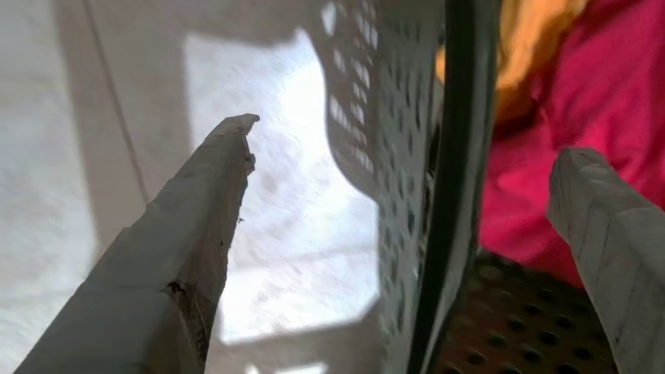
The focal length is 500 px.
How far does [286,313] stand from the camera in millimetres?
523

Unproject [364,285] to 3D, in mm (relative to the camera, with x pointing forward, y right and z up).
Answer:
(518, 34, -103)

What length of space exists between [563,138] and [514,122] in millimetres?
32

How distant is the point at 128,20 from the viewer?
39.3cm

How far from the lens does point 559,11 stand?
27.5 centimetres

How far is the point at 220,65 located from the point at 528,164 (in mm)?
258

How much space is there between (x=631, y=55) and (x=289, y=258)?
1.127ft

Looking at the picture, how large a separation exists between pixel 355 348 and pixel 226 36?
357 mm

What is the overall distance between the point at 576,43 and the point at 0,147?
0.445 meters

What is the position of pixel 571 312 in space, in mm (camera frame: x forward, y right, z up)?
(379, 188, -99)

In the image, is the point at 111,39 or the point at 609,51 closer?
the point at 609,51

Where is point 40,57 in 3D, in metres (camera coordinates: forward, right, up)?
(0.399, -0.231, 0.103)

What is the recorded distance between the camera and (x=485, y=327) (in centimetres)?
36.9

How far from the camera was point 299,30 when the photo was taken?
1.335ft

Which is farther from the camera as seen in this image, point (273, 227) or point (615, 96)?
point (273, 227)

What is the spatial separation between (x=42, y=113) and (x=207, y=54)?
0.145 meters

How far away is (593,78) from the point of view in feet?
0.882

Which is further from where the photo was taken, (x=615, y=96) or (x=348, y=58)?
(x=348, y=58)

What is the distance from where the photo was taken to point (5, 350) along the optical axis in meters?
0.499

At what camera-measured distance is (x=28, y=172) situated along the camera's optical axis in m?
0.434

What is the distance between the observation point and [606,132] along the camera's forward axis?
0.276 metres
